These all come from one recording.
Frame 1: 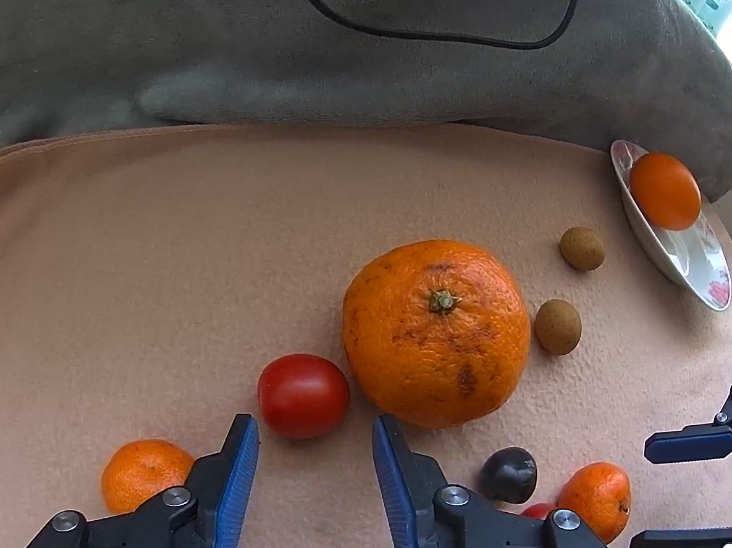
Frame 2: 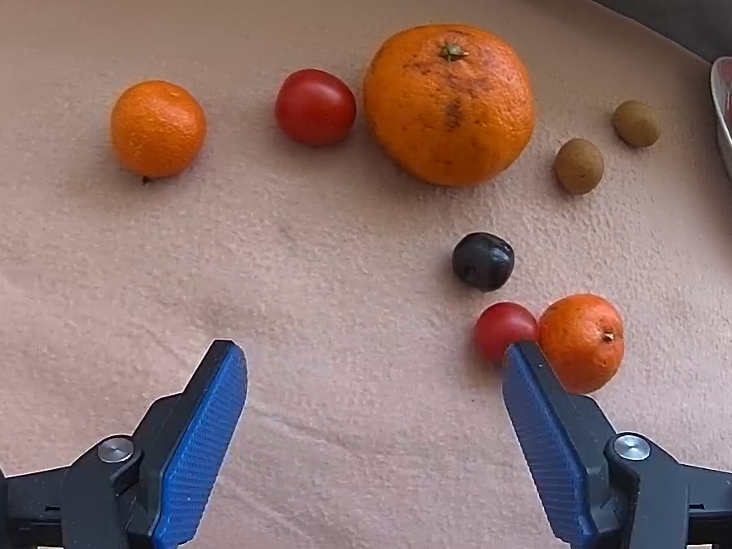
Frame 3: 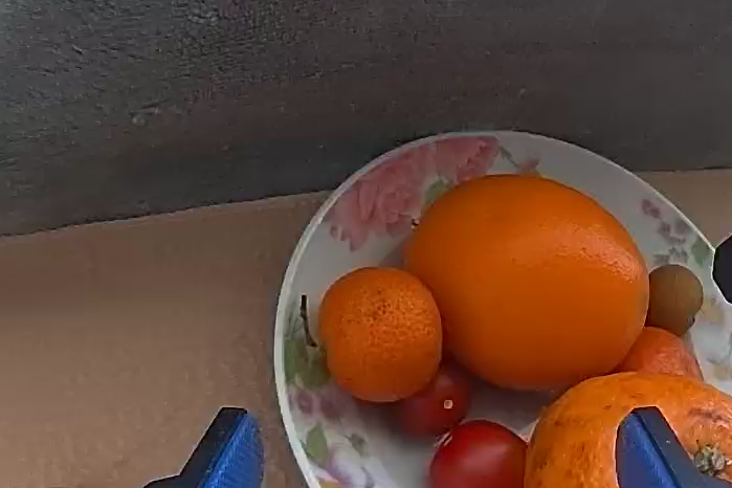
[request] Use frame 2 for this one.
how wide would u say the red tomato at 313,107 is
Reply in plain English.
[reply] The estimated width of the red tomato at 313,107 is 3.3 cm.
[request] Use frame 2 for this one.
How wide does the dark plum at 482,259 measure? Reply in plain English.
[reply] In reality, the dark plum at 482,259 is 2.5 cm wide.
